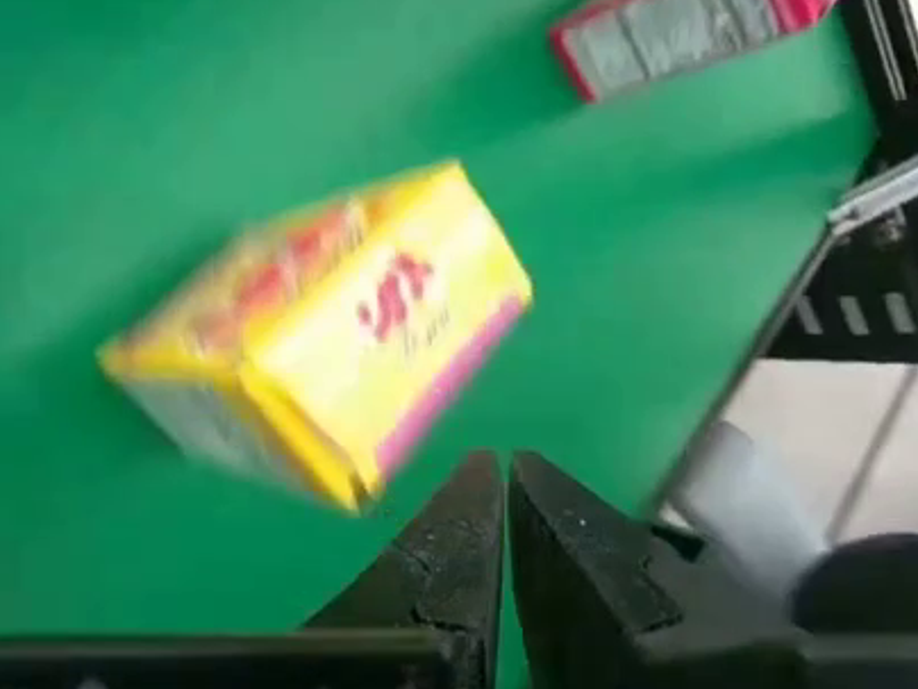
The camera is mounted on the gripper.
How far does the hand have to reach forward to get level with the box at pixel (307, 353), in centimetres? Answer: 4.1
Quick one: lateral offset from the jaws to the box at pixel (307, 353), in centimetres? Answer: left 3.6
